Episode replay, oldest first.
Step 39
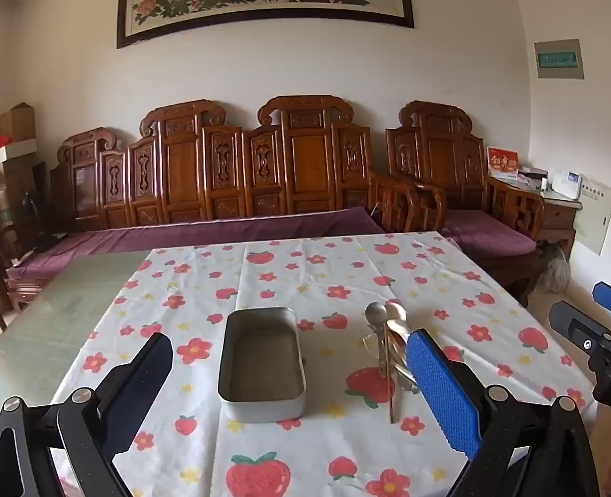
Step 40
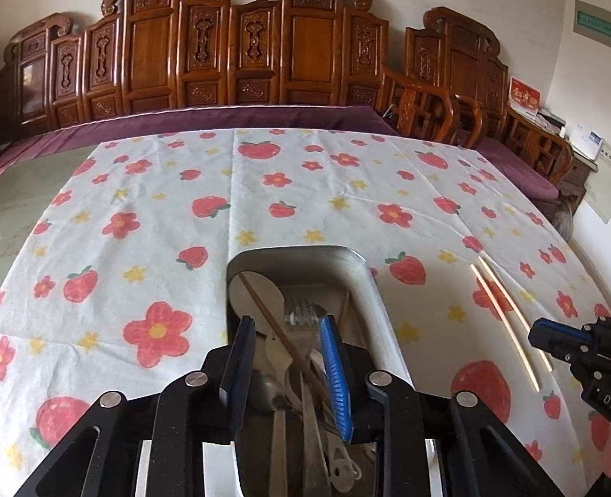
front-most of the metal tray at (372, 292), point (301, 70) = metal tray at (372, 292)
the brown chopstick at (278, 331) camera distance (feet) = 0.7
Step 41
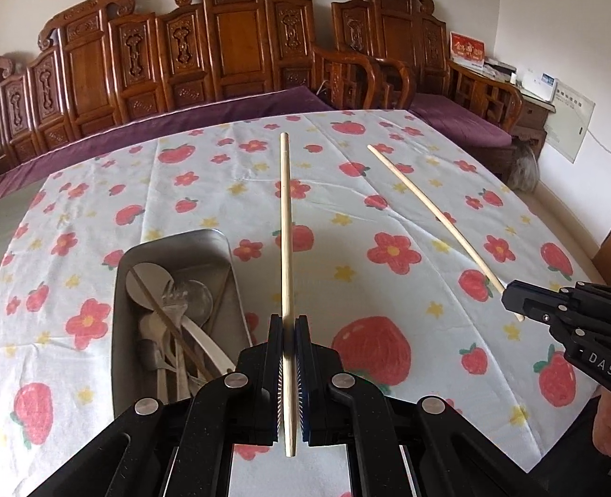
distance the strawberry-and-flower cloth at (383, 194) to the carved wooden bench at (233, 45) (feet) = 3.5
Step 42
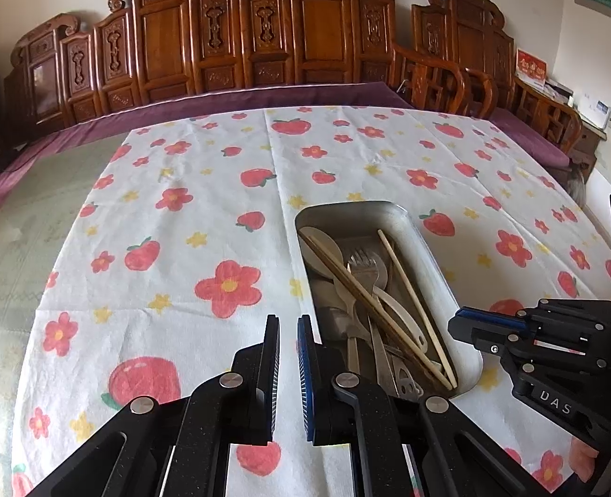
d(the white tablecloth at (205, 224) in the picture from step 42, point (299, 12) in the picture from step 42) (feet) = 3.8
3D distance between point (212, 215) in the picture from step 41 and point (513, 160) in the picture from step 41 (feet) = 4.5
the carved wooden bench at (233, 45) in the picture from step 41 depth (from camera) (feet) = 3.3
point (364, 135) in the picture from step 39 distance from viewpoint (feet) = 4.9
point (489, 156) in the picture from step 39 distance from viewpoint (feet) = 5.1
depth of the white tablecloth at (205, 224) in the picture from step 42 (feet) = 1.1
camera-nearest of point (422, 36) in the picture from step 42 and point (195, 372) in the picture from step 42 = point (195, 372) in the picture from step 42
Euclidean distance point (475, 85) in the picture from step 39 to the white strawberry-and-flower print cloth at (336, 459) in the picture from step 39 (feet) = 6.8
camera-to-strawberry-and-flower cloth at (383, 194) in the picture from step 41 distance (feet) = 1.4
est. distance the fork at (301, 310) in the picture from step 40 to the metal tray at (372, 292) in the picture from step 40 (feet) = 0.2
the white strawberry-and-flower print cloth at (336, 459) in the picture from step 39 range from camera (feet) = 1.0
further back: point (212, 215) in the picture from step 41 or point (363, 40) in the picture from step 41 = point (363, 40) in the picture from step 41
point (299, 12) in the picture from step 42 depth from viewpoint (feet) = 3.1
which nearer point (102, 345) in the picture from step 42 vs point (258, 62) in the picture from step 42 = point (102, 345) in the picture from step 42
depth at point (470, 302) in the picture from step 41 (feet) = 1.0
